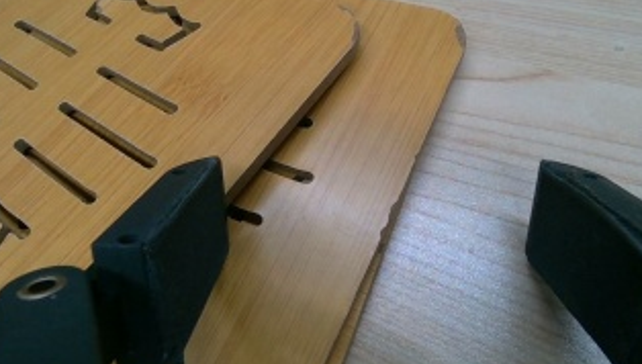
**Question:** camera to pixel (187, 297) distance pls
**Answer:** 7.5 cm.

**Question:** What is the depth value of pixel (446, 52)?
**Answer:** 12.5 cm.

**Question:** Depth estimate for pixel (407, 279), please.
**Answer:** 10.4 cm.

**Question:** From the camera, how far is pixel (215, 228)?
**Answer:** 8.7 cm.

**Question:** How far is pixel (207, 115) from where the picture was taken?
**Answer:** 11.6 cm.

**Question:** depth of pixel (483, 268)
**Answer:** 10.2 cm.

